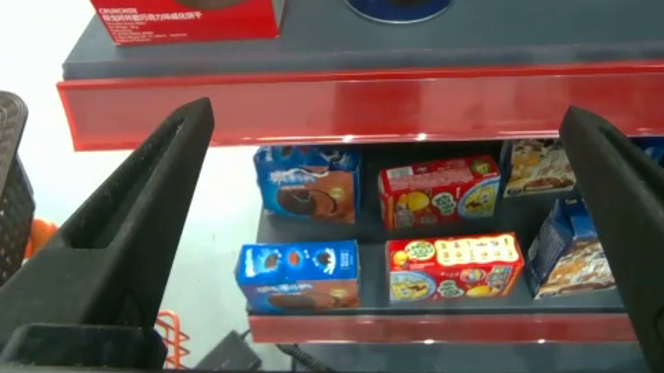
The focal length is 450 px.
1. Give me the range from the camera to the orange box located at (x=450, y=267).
0.490 m, roughly.
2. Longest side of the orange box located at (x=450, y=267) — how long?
0.147 m.
